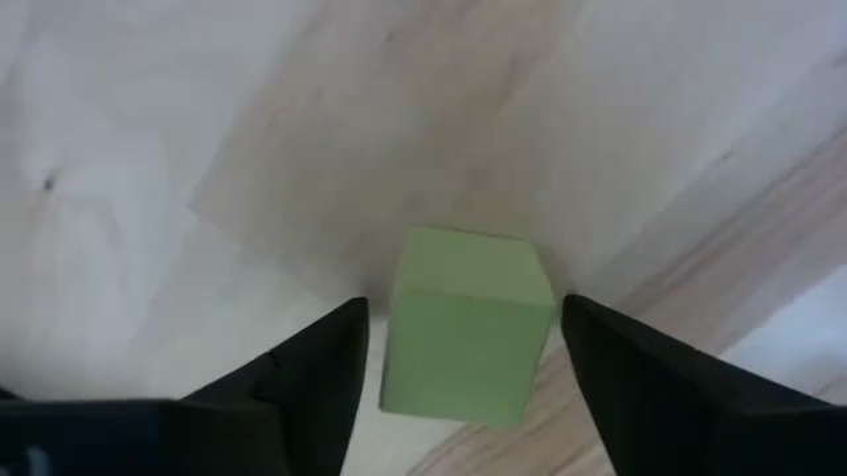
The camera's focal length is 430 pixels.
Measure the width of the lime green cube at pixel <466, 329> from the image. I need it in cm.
3.2

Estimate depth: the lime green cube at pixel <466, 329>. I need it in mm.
86

